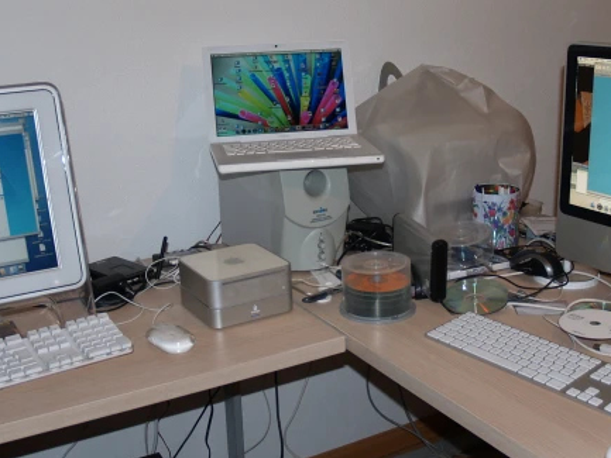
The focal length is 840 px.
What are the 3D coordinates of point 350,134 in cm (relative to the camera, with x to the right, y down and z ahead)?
(10, -22, 189)

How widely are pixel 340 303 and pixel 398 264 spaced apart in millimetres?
144

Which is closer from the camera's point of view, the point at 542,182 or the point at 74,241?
the point at 74,241

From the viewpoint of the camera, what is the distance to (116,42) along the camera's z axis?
72.1 inches

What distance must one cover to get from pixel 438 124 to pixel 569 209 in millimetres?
385

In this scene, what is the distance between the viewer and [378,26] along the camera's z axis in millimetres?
2138

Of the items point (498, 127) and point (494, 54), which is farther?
point (494, 54)

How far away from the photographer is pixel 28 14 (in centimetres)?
174

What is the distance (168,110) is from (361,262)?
0.64m

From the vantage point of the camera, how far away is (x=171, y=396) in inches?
53.0

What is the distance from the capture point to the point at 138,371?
137 cm

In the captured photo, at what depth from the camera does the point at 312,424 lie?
7.67 ft

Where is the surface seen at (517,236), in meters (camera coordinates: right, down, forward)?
(0.47, 0.02, 1.86)

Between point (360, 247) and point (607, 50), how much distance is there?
0.68m

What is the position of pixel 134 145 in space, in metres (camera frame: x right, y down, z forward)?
(-0.39, -0.19, 1.91)

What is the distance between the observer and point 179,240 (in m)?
2.02

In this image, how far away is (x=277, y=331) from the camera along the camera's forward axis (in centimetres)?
151

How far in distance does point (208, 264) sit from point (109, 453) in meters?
0.73

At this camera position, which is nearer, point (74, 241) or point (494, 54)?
point (74, 241)

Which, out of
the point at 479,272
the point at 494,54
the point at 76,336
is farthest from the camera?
the point at 494,54

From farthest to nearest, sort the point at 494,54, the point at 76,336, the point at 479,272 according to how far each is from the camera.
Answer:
the point at 494,54, the point at 479,272, the point at 76,336

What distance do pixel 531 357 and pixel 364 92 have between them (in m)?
1.02

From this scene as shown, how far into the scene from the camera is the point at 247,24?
6.44 feet
